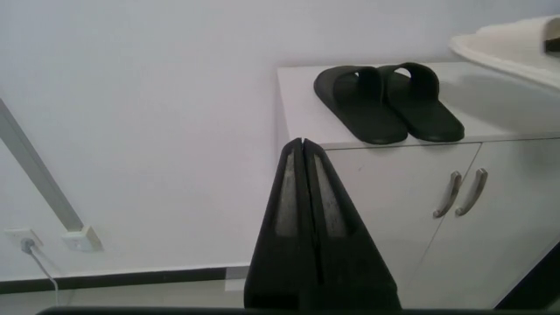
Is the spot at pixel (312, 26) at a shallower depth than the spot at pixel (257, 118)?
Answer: Yep.
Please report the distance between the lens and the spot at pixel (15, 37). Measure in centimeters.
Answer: Approximately 37 cm.
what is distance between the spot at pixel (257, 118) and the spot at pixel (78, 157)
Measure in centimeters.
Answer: Approximately 31 cm.
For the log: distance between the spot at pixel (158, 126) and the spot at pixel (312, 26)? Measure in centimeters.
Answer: Approximately 28 cm.
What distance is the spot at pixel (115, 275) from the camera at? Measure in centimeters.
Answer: Approximately 66 cm.
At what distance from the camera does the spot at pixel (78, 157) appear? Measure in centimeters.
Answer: Approximately 48 cm.
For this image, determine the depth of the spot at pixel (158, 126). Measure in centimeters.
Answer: Approximately 46 cm.
